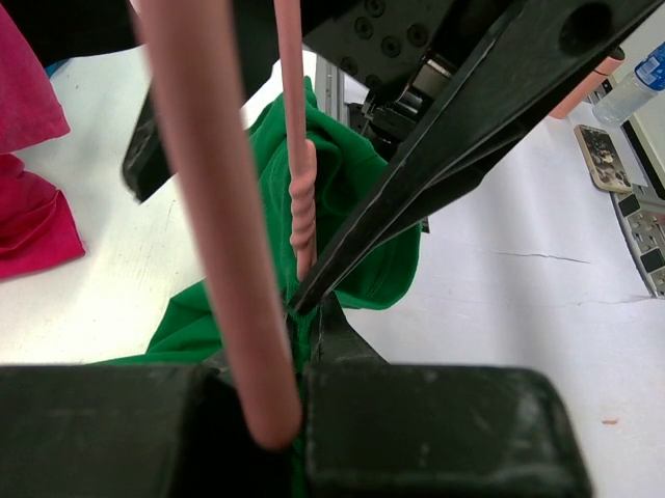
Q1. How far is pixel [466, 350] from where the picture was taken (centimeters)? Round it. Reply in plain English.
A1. It's about 48 centimetres away.

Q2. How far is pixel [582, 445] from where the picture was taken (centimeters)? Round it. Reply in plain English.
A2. It's about 46 centimetres away.

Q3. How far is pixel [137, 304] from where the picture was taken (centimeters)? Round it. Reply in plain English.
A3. It's about 40 centimetres away.

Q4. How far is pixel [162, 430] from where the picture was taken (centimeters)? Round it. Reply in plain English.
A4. It's about 3 centimetres away.

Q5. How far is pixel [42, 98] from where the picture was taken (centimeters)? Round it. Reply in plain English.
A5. It's about 30 centimetres away.

